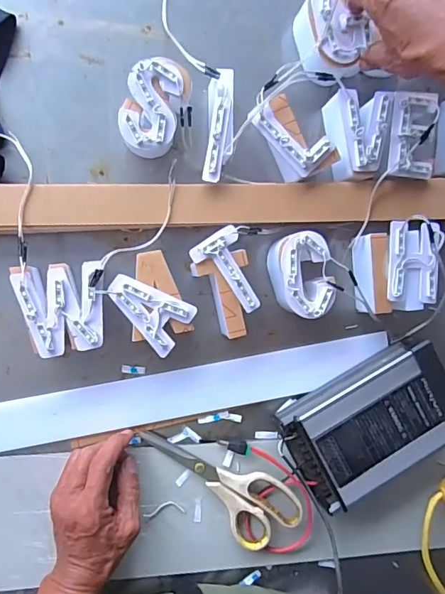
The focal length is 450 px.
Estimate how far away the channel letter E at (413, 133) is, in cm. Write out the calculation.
Opposite edges: (418, 92), (409, 178)
True size ≈ 8.9 cm
Size in the image = √((418 − 409)² + (178 − 92)²) = 86 px
Depth = focal length × true size / size in the image = 450 × 8.9 / 86 = 46.6 cm
